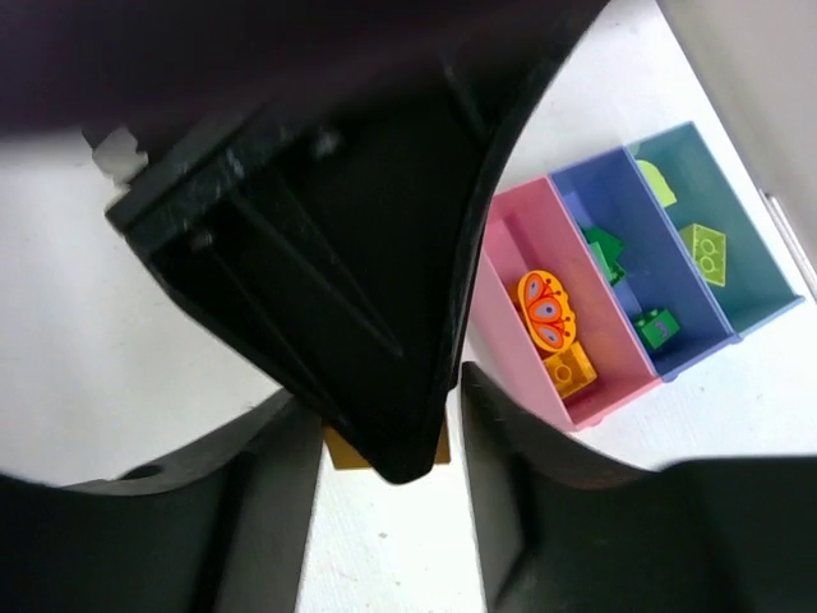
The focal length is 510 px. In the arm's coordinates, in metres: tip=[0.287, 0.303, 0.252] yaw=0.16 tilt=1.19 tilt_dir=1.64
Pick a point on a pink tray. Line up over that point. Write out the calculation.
Pink tray: pixel (531, 233)
Where the gripper would land: (393, 375)
Gap right in the image ≈ 0.148 m
Gap up in the image ≈ 0.153 m
Image right, in the arm's axes = (cos(yaw), sin(yaw)) = (cos(0.16), sin(0.16)) = (0.987, 0.159)
Image up, in the arm's axes = (-sin(yaw), cos(yaw)) = (-0.159, 0.987)
Move = gap right · image right + gap up · image up = 0.148 · (0.987, 0.159) + 0.153 · (-0.159, 0.987) = (0.122, 0.175) m
Target = tip + move = (0.287, 0.303) + (0.122, 0.175) = (0.409, 0.478) m
Distance to move = √(0.122² + 0.175²) = 0.213 m
Already lined up (within 0.02 m)? 0.213 ≥ 0.02, so no
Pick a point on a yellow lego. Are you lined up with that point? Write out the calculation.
Yellow lego: pixel (571, 370)
Where the gripper would land: (393, 375)
Gap right in the image ≈ 0.173 m
Gap up in the image ≈ 0.044 m
Image right, in the arm's axes = (cos(yaw), sin(yaw)) = (cos(0.16), sin(0.16)) = (0.987, 0.159)
Image up, in the arm's axes = (-sin(yaw), cos(yaw)) = (-0.159, 0.987)
Move = gap right · image right + gap up · image up = 0.173 · (0.987, 0.159) + 0.044 · (-0.159, 0.987) = (0.164, 0.071) m
Target = tip + move = (0.287, 0.303) + (0.164, 0.071) = (0.451, 0.374) m
Distance to move = √(0.164² + 0.071²) = 0.179 m
Lined up (within 0.02 m)? 0.179 ≥ 0.02, so no
